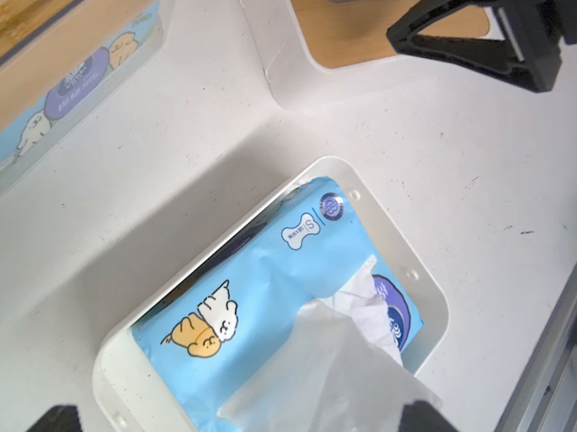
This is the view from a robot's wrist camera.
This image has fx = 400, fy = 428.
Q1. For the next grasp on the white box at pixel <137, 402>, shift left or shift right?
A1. left

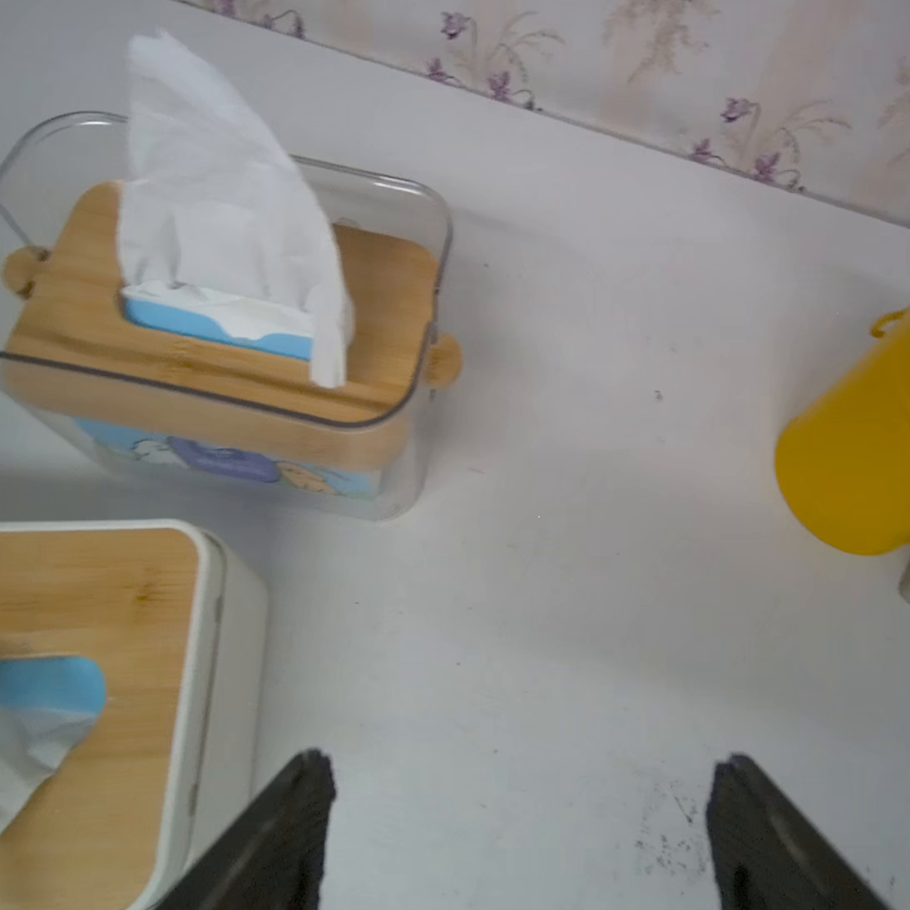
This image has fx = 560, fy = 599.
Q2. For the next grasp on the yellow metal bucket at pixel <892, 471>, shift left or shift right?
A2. right

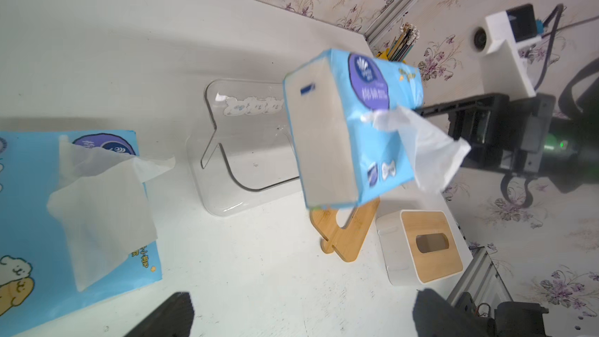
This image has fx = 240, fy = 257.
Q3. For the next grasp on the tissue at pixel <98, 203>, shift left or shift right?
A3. left

